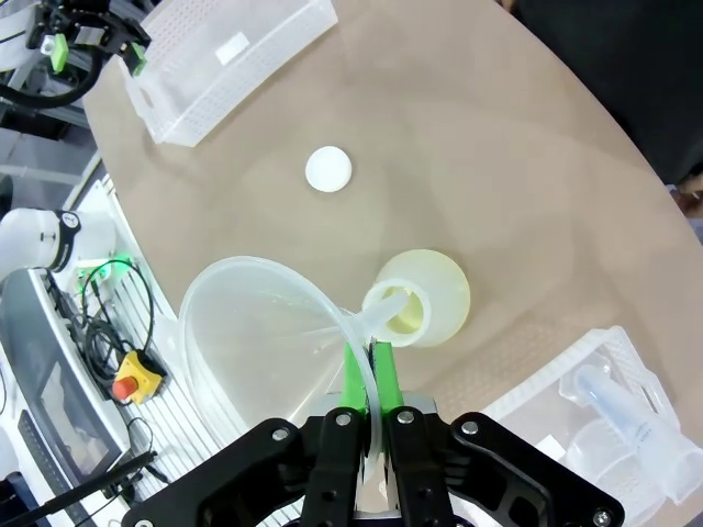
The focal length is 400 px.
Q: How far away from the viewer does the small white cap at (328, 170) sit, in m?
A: Maybe 0.452 m.
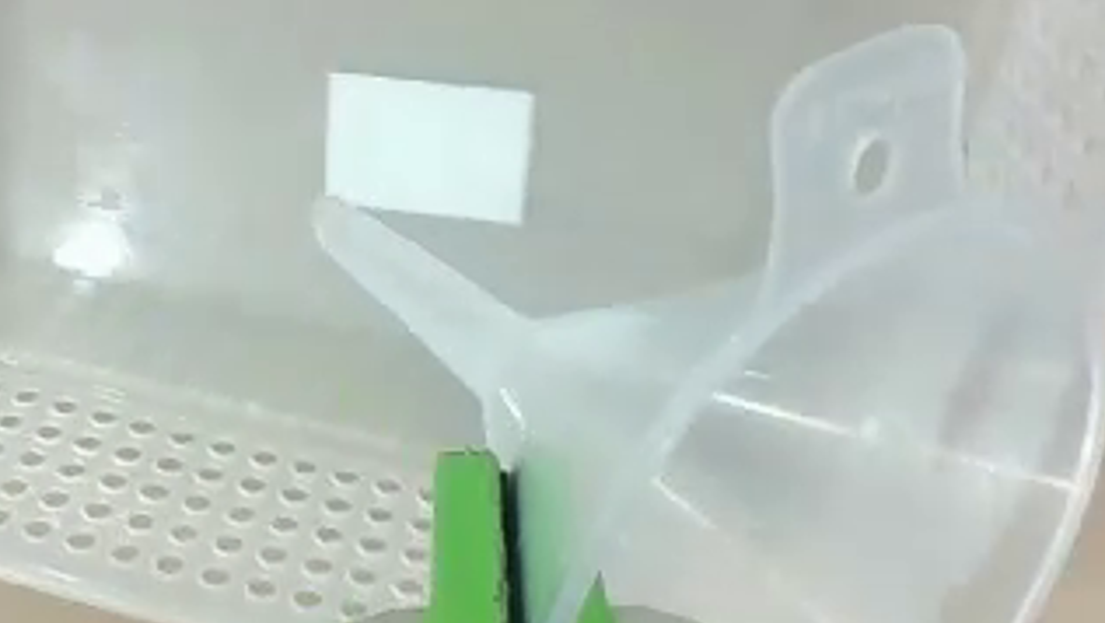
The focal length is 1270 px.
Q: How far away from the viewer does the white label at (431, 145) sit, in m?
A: Maybe 0.315 m.
